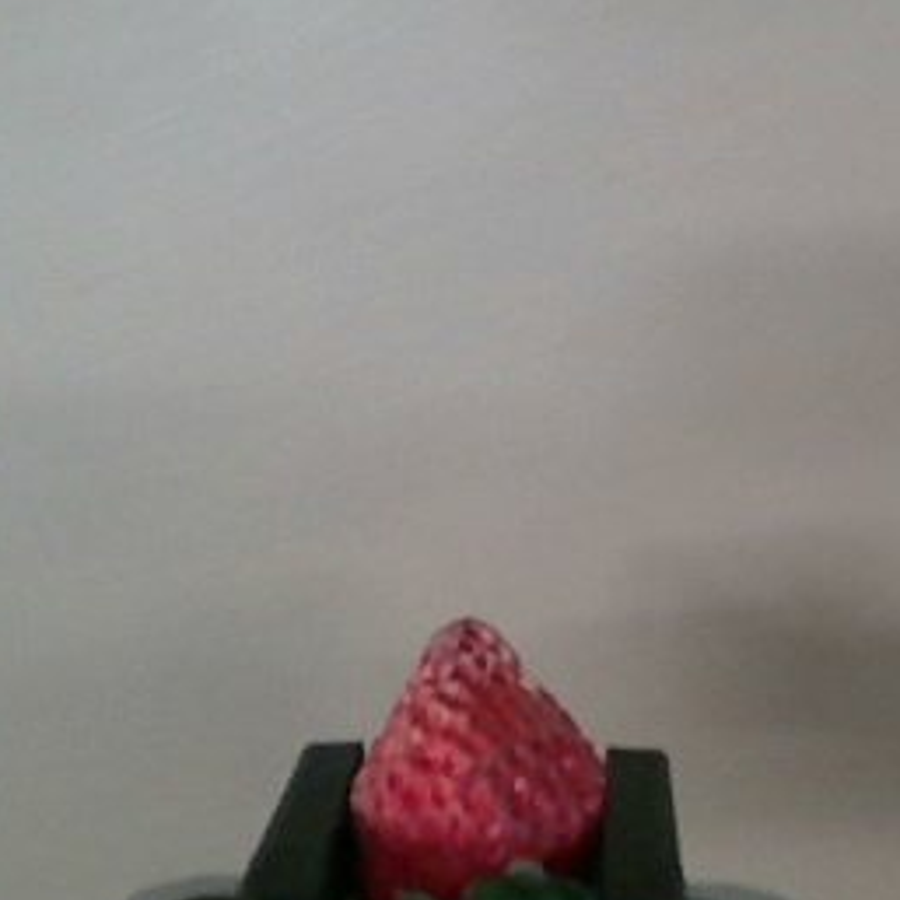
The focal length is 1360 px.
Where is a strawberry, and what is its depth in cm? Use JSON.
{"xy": [481, 782], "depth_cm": 13.3}
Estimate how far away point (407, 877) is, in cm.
13.1
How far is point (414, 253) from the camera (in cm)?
23.3
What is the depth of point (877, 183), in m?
0.215
